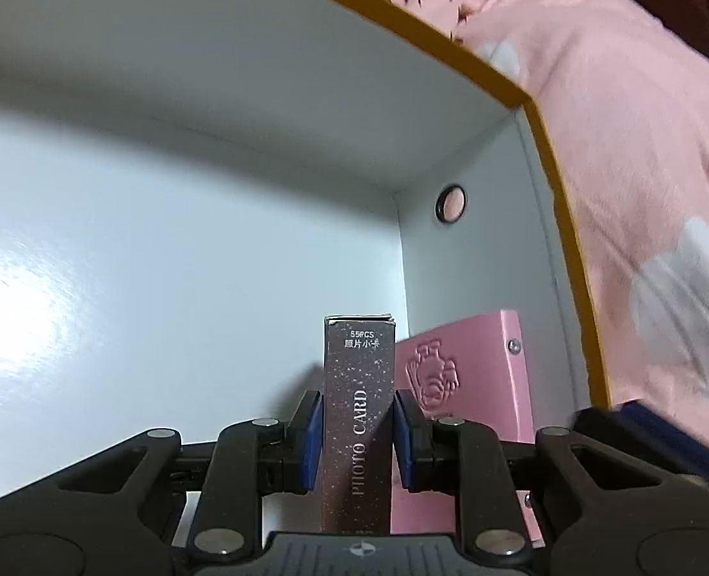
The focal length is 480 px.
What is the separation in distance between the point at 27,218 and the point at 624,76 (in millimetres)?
347

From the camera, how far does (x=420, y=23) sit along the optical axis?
0.580 feet

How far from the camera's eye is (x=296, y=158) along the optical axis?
0.857 ft

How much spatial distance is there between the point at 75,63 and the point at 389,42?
0.145 metres

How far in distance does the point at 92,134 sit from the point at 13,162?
4.2cm

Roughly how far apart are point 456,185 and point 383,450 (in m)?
0.170

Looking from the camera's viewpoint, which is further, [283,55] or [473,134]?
[473,134]

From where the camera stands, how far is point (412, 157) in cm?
26.4

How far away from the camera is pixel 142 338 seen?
0.185 meters

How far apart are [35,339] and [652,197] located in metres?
0.294

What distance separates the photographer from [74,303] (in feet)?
0.562

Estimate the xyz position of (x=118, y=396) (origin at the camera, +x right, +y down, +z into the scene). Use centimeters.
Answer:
(-9.4, 4.3, 17.1)

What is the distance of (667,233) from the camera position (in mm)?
205

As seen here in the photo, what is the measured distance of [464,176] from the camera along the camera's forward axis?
257mm

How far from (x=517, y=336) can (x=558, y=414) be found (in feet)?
0.130

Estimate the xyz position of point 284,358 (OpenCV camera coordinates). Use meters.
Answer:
(-0.033, 0.033, 0.223)

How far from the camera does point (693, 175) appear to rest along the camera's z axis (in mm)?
230

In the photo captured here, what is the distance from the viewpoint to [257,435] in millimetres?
101

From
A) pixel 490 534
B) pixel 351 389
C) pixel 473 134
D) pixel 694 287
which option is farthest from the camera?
pixel 473 134

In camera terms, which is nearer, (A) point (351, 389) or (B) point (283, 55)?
(A) point (351, 389)

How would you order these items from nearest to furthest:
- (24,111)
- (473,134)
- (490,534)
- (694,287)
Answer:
1. (490,534)
2. (24,111)
3. (694,287)
4. (473,134)

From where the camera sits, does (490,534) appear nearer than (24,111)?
Yes

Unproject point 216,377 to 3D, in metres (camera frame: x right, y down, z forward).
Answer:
(-0.060, 0.039, 0.199)
